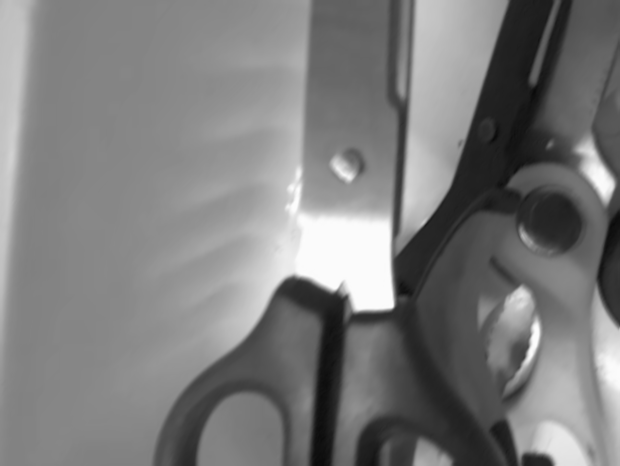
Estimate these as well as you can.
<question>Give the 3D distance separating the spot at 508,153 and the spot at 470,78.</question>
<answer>~20 millimeters</answer>
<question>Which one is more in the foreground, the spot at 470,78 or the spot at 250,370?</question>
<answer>The spot at 250,370 is closer to the camera.</answer>
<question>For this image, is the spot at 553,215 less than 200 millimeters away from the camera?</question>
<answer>yes</answer>
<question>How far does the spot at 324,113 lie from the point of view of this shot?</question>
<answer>Roughly 84 millimeters.</answer>
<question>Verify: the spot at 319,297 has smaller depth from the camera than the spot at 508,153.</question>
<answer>yes</answer>
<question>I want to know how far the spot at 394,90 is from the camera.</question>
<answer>79 millimeters.</answer>
